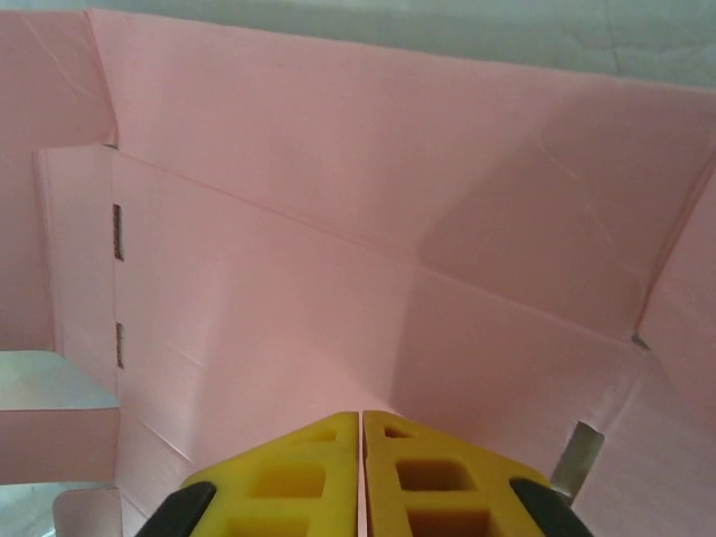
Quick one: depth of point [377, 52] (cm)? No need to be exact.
9 centimetres
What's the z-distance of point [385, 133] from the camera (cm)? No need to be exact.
9 centimetres
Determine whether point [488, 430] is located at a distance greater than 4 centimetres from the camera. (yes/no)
Yes
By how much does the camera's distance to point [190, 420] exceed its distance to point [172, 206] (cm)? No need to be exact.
2 centimetres
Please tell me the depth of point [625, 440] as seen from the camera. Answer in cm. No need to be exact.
8 centimetres
